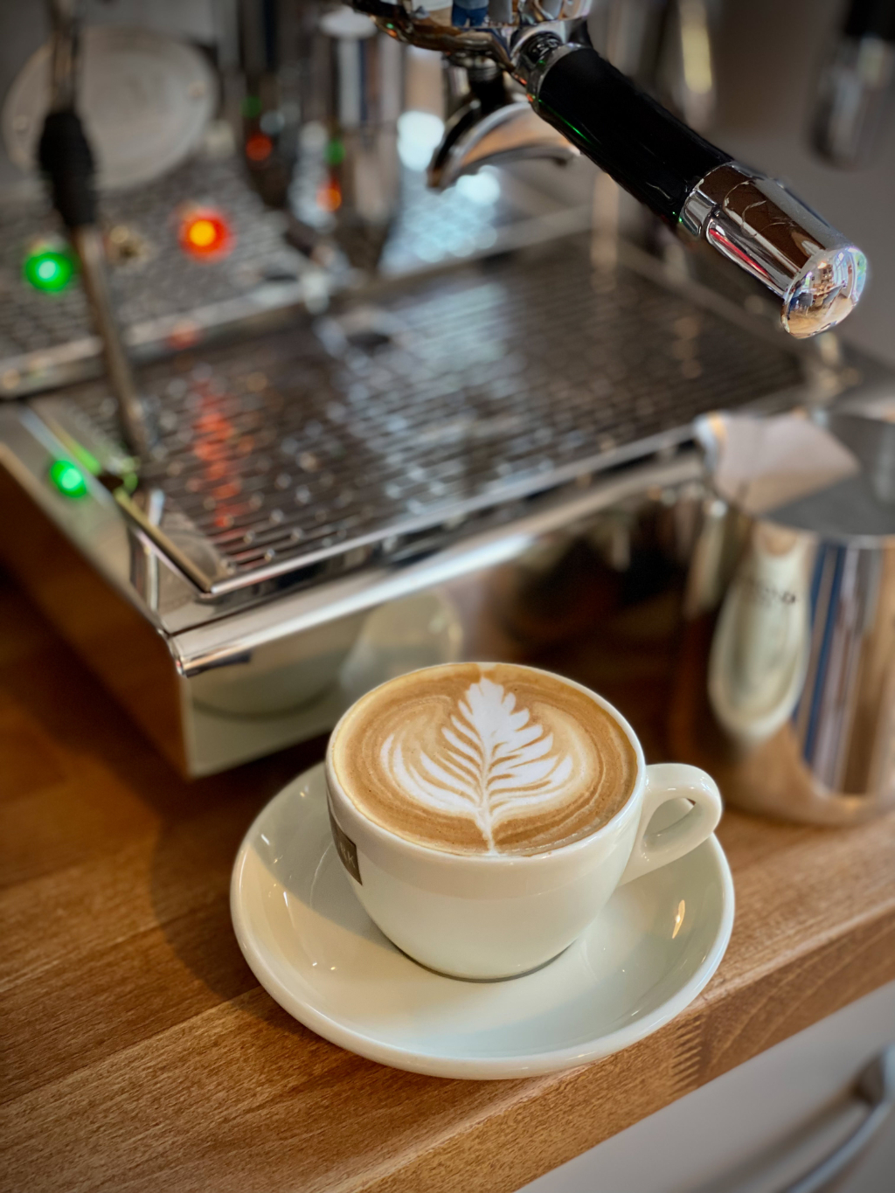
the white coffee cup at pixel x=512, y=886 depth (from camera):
535 mm.
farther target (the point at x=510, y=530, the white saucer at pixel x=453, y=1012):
The point at x=510, y=530.
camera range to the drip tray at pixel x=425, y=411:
751 mm.
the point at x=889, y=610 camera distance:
637 mm.
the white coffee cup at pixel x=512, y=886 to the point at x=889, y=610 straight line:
179 mm.
